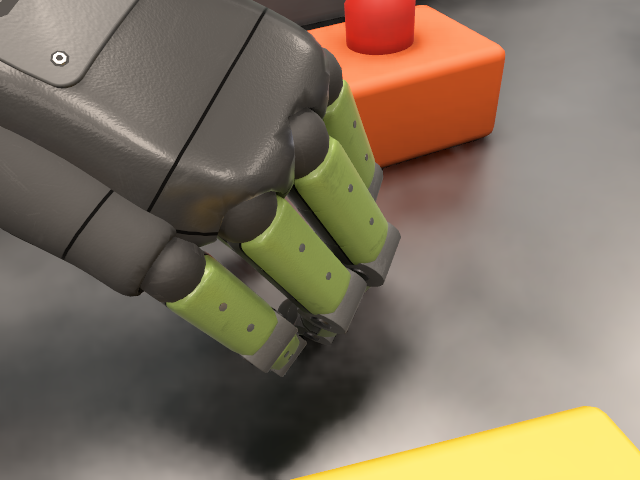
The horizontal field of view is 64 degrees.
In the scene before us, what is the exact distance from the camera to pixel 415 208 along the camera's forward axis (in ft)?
0.786

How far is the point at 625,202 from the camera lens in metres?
0.231

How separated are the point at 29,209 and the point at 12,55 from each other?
0.095 feet

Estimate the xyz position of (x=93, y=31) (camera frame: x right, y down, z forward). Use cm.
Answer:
(-4.4, -4.1, 10.1)

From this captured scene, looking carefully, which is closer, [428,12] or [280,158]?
[280,158]

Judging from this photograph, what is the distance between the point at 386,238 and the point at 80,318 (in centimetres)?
13.1

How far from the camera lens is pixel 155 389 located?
0.179 metres

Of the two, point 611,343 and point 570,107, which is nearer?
point 611,343

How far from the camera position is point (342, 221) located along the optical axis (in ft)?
0.435

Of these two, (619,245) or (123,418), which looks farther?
(619,245)

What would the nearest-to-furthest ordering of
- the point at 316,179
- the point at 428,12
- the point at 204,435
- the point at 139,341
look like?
1. the point at 316,179
2. the point at 204,435
3. the point at 139,341
4. the point at 428,12

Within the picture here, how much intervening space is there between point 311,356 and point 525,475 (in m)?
0.102

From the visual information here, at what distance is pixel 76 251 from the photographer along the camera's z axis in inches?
3.99

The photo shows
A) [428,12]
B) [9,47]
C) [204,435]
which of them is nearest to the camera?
[9,47]

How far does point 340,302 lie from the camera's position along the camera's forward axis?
138mm

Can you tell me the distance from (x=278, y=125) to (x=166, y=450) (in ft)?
0.365

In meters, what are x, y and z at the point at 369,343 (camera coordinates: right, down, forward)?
(0.018, 0.037, 0.186)

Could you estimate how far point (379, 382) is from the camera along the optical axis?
0.174 metres

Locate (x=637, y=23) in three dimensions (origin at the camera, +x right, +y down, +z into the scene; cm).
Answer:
(23.0, -15.7, 37.3)

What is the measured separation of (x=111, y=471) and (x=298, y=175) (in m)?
0.111

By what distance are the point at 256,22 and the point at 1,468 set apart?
0.509 ft

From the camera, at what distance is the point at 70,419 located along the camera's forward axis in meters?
0.173

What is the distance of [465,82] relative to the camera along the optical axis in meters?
0.247
